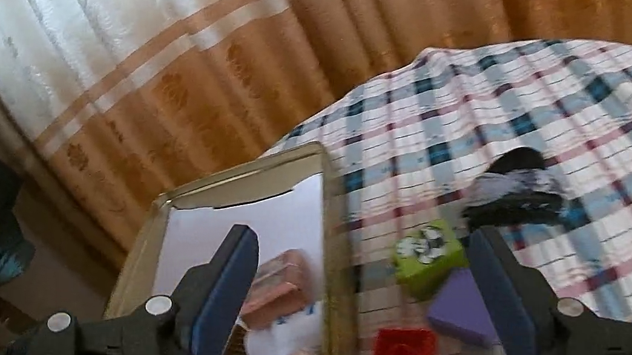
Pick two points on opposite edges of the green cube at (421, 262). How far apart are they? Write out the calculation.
Real size ≈ 4.5 cm
Opposite edges: (399, 283), (454, 232)
Apparent size = sqrt((454 - 399)^2 + (283 - 232)^2) = 75 px
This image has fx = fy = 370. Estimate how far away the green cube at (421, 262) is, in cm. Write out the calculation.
Depth = focal length * real size / apparent size = 370 * 4.5 / 75 = 22.2 cm
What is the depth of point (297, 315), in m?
0.195
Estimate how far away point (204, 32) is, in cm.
57.4
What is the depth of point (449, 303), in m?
0.191
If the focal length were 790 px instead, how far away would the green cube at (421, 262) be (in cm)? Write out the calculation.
Depth = focal length * real size / apparent size = 790 * 4.5 / 75 = 47.4 cm
